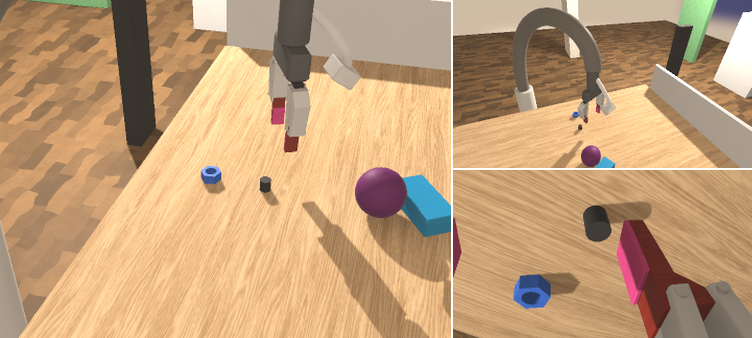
How far from the nut at pixel (532, 285) is the cap at pixel (597, 223)?
7.4 centimeters
dist pixel (478, 213) to pixel (704, 172)?
15.0 centimeters
Which is more close to camera, pixel (501, 280) or pixel (599, 176)?
Pixel (599, 176)
